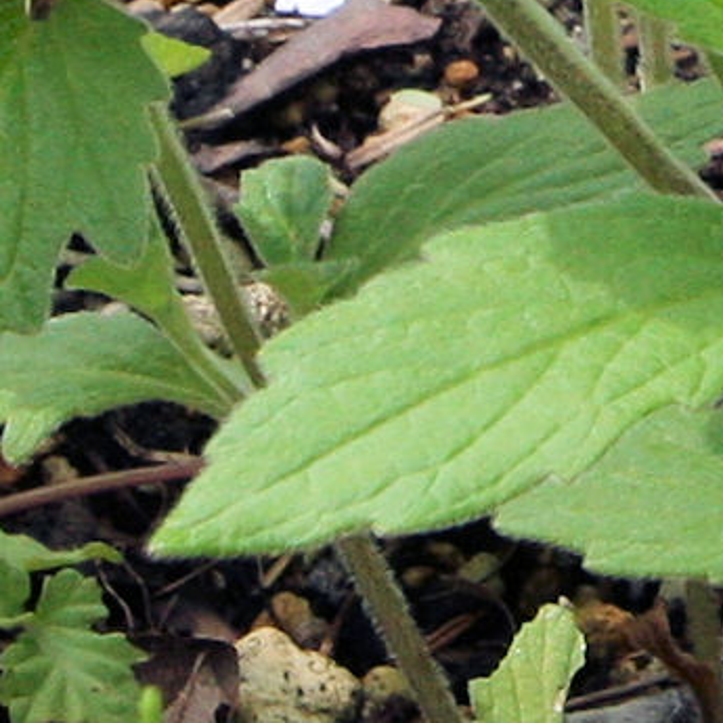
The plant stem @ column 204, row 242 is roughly 4 mm across.
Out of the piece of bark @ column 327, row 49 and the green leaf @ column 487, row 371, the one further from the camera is the piece of bark.
